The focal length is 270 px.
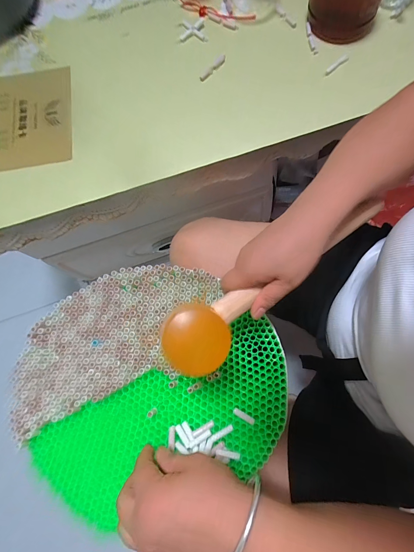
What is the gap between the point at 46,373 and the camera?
36.5 centimetres

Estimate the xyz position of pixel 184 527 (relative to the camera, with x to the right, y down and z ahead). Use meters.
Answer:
(-0.015, 0.197, 0.199)

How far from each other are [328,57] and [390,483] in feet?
2.39

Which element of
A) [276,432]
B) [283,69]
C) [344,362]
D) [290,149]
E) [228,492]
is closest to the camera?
[228,492]

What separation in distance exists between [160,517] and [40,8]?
2.942 feet

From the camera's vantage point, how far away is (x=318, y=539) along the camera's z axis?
19.5cm

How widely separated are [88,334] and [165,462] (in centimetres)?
18.7

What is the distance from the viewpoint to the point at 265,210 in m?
0.72

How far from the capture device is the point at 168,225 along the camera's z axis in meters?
0.67

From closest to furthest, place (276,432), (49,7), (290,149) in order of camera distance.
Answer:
(276,432), (290,149), (49,7)

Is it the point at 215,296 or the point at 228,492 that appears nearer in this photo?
the point at 228,492

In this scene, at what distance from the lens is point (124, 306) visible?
0.37 m

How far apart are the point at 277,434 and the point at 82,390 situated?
245 mm

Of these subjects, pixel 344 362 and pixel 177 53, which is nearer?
pixel 344 362

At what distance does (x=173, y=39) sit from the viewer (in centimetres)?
56.5

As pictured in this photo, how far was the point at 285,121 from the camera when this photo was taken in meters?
0.60

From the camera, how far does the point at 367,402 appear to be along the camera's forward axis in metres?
0.32

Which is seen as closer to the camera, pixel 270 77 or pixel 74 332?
pixel 74 332

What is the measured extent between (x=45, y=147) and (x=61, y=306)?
0.32 meters

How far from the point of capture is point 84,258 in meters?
0.71

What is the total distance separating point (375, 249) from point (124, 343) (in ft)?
1.26

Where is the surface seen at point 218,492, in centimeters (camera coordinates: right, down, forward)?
(1.2, 18.6, 21.4)

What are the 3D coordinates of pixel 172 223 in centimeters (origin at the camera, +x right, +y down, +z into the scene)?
(-7.1, -11.6, 66.7)
